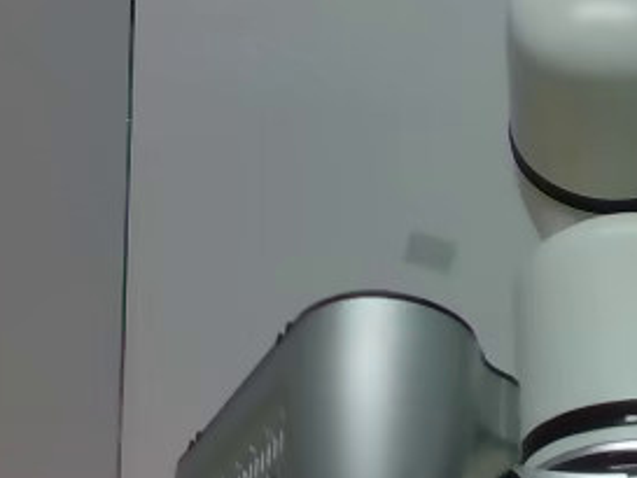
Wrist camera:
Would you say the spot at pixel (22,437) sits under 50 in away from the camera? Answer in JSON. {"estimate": true}
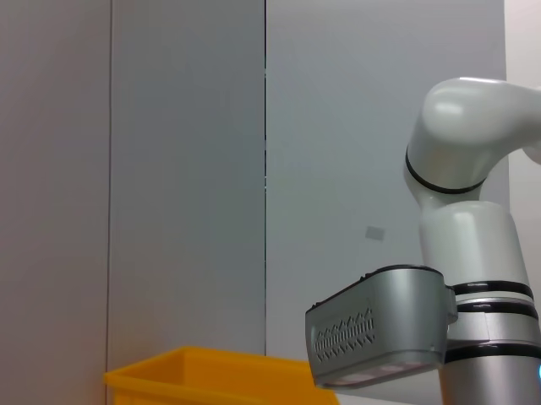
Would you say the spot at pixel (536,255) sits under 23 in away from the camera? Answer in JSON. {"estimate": false}
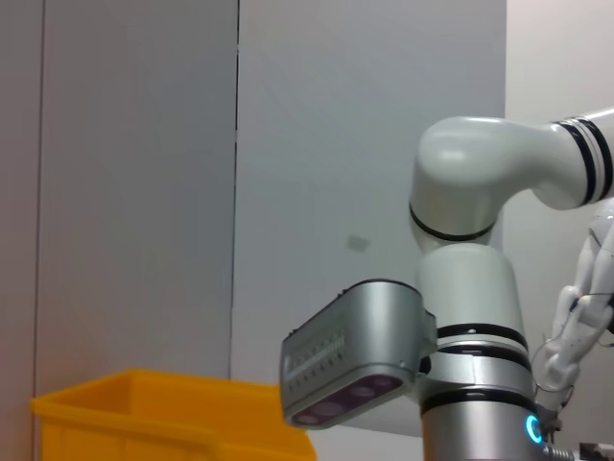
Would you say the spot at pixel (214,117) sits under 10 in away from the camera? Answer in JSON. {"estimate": false}
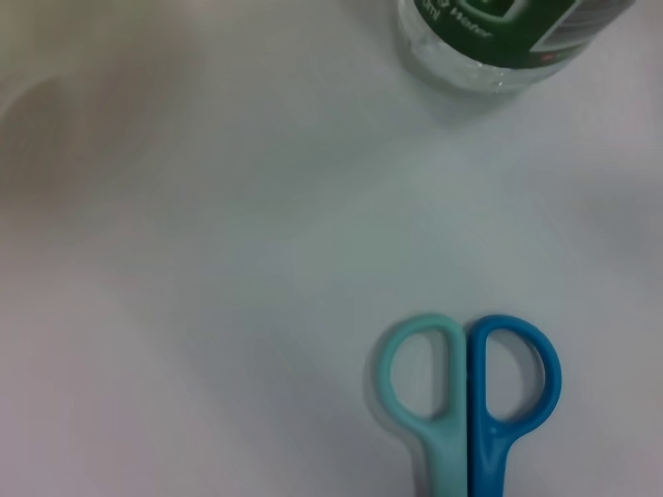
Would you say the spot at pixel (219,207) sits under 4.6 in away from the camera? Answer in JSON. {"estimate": false}
